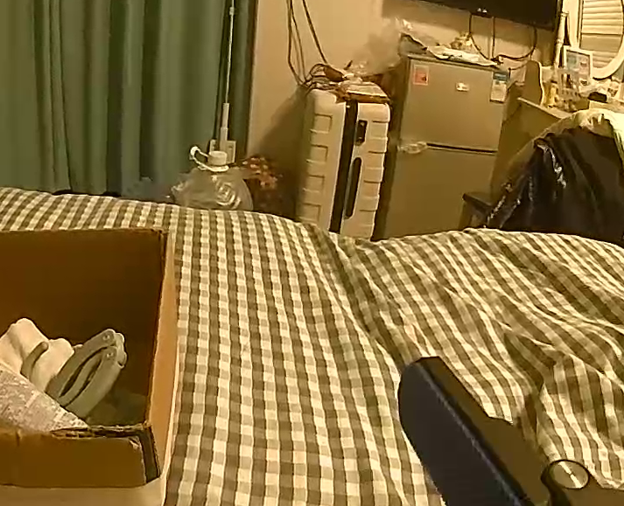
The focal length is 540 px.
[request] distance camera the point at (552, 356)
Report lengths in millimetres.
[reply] Its depth is about 444 millimetres.
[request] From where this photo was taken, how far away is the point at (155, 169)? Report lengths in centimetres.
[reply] That's 225.8 centimetres.
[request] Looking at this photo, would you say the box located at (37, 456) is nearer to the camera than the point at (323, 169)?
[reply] yes
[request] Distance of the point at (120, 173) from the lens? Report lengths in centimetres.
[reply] Somewhere near 225.6 centimetres.
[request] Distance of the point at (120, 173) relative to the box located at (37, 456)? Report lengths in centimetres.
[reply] The distance is about 219.4 centimetres.
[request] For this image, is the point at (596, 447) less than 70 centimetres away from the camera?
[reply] yes
